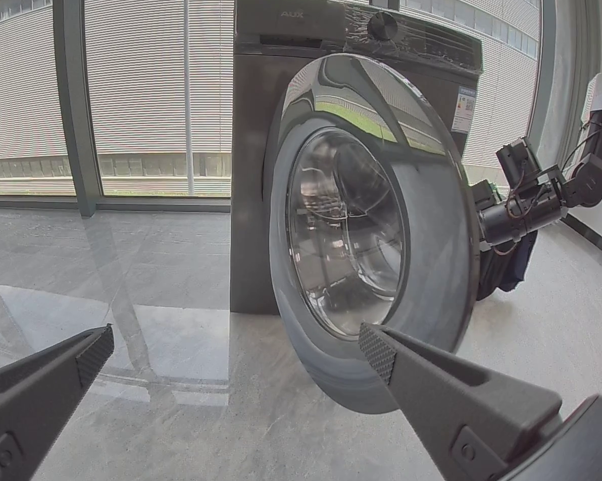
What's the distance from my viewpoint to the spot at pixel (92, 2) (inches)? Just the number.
25.1
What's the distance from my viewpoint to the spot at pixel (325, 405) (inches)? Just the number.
24.5
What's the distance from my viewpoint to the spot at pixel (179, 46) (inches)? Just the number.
35.2
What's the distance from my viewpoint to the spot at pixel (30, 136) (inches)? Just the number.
34.1
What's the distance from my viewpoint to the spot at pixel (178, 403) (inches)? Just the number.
21.3
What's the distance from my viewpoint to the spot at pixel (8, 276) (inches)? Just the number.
24.9
